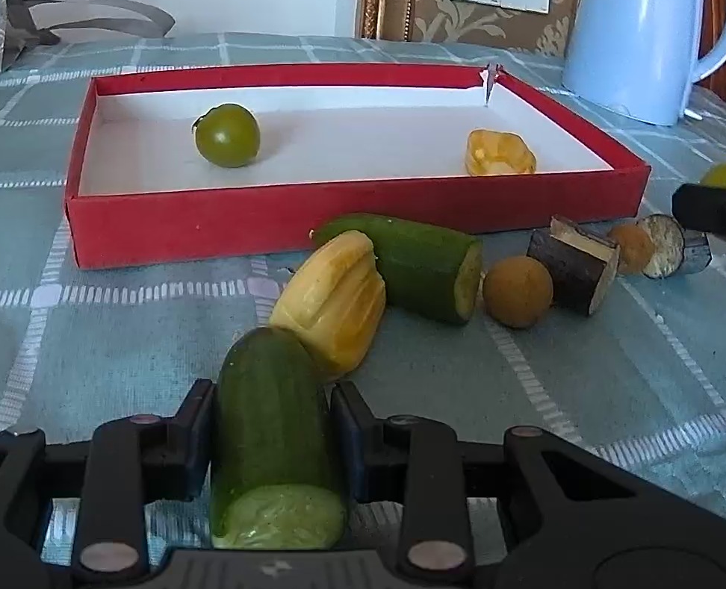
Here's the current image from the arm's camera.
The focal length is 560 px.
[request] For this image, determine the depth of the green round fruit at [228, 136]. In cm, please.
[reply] It's 27.9 cm away.
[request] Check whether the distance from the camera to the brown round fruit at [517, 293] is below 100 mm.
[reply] No.
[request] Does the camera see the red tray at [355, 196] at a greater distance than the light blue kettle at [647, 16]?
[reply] No.
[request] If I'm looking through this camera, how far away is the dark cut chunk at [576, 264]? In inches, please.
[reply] Depth: 8.8 in.
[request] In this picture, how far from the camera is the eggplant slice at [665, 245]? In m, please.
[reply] Looks like 0.263 m.
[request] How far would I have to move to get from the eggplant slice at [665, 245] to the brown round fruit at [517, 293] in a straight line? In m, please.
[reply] ~0.114 m
